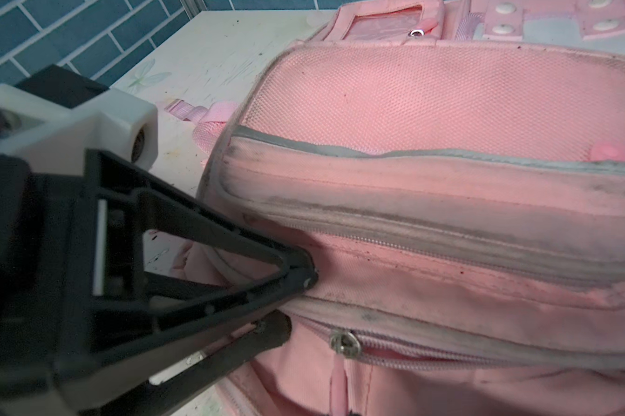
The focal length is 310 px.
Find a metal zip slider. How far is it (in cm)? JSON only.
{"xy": [345, 344], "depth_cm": 13.5}
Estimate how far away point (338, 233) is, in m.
0.141
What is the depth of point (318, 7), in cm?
53.7
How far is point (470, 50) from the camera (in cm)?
18.9
